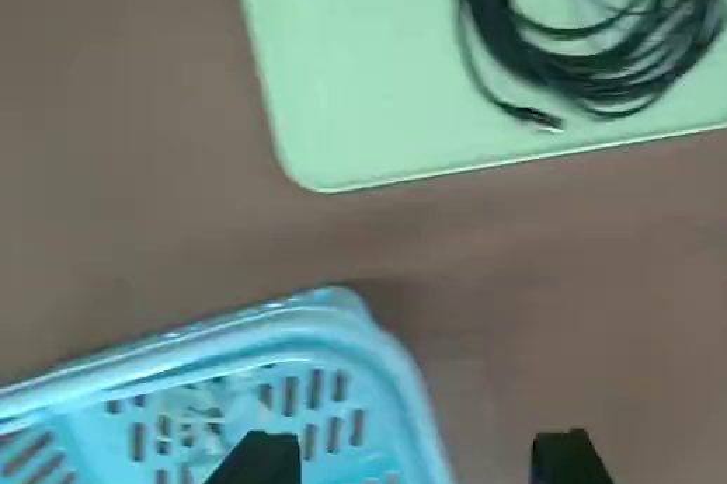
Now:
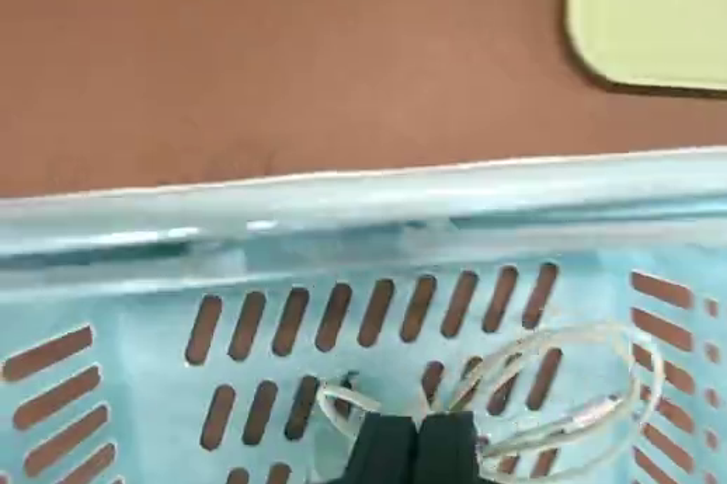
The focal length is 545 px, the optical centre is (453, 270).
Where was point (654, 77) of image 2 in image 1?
[358, 180]
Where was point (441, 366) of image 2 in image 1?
[270, 386]
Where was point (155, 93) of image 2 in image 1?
[41, 260]
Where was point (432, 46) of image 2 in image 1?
[206, 194]
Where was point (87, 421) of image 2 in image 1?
[51, 462]
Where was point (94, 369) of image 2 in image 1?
[50, 431]
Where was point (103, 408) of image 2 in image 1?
[61, 452]
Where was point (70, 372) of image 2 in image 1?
[32, 438]
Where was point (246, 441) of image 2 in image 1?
[159, 452]
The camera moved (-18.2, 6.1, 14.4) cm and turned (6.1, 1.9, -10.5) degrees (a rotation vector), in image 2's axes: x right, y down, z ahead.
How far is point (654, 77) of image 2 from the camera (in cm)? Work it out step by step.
Match in image 1: (358, 180)
Lens distortion: small
With the camera's turn undone = (358, 180) rotated by (-6.1, -1.9, 10.5) degrees = (353, 221)
Parallax in x = 353 - 654 = -301 px
Pixels from centre = 353 - 453 = -100 px
Depth = (focal length * move right - pixels from centre * move ahead) / parallax = (545 * (-18.2) - (-100) * 14.4) / (-301) = (-9919 - (-1440)) / (-301) = -8479 / (-301) = 28.2 cm
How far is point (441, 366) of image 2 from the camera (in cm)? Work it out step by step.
Match in image 1: (270, 386)
Lens distortion: small
With the camera's turn undone = (270, 386) rotated by (-6.1, -1.9, 10.5) degrees = (220, 411)
Parallax in x = 220 - 441 = -221 px
Pixels from centre = 220 - 453 = -233 px
Depth = (focal length * move right - pixels from centre * move ahead) / parallax = (545 * (-18.2) - (-233) * 14.4) / (-221) = (-9919 - (-3355.2)) / (-221) = -6563.8 / (-221) = 29.7 cm
